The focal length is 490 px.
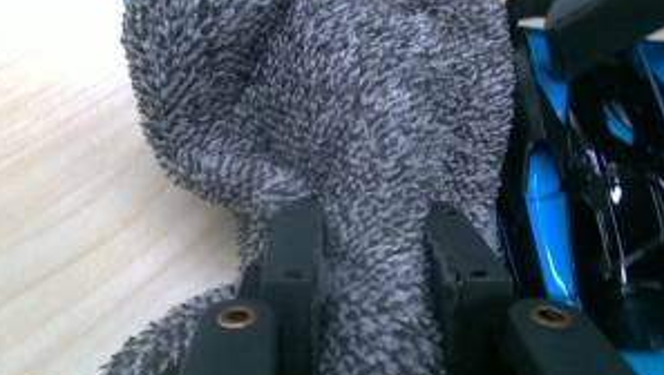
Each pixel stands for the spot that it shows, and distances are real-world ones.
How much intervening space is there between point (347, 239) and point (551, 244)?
52 millimetres

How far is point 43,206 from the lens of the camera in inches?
4.87

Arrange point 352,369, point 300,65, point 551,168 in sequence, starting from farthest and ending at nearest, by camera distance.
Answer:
point 551,168, point 300,65, point 352,369

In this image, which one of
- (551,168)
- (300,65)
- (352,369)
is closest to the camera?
(352,369)

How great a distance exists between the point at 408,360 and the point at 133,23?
7.6cm

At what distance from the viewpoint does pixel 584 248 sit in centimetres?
10.5

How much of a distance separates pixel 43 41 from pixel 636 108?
17.1 centimetres

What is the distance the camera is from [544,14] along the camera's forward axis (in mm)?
136

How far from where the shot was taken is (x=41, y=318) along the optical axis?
0.359 ft

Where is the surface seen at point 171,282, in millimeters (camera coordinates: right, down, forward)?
(-40, 23, 117)

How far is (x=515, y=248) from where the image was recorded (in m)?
0.106

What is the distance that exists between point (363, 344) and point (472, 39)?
0.065m

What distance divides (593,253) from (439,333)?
49mm

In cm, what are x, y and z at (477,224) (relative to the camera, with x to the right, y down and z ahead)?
(2.9, 0.8, 9.8)

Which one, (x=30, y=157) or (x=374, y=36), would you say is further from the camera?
(x=30, y=157)

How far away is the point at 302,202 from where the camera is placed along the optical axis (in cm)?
9.1

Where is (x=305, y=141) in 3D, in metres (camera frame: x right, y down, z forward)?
(-0.005, -0.009, 0.093)

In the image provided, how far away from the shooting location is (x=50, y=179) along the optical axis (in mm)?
128

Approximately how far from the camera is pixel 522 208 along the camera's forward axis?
0.110 meters

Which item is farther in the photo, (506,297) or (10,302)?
(10,302)

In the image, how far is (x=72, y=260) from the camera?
0.117m

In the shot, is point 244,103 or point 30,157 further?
point 30,157

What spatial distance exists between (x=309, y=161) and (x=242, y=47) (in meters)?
0.025
